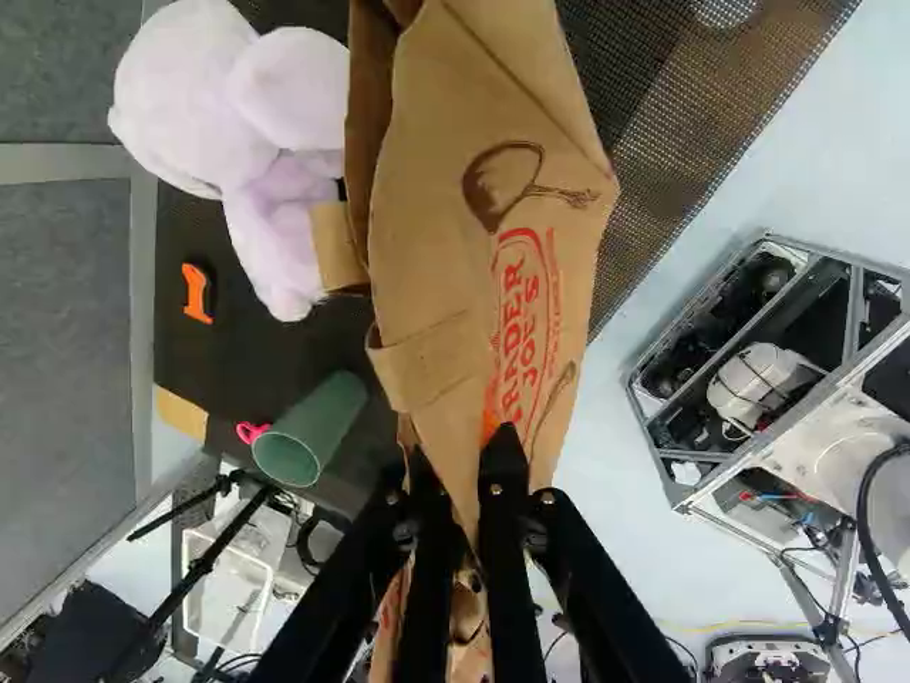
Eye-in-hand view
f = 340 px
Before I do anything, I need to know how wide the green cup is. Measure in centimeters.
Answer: 8.4 centimeters
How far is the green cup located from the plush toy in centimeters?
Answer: 35.0 centimeters
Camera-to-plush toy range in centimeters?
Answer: 25.1 centimeters
